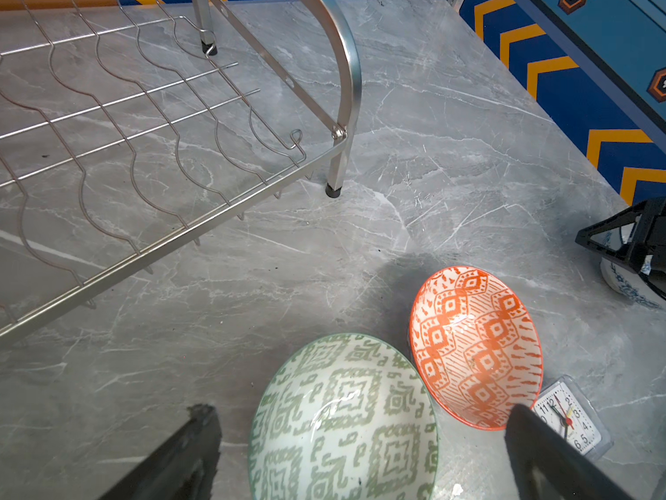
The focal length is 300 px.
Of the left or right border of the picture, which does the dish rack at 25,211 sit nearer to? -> left
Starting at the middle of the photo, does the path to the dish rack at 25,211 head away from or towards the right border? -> away from
